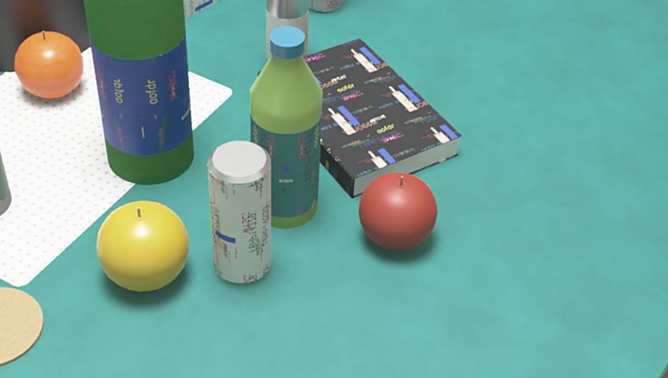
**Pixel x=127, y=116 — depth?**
95.6 cm

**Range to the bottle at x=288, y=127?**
89.3 cm

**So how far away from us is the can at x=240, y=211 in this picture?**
85.9 cm

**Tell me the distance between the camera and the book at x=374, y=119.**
106.3 cm

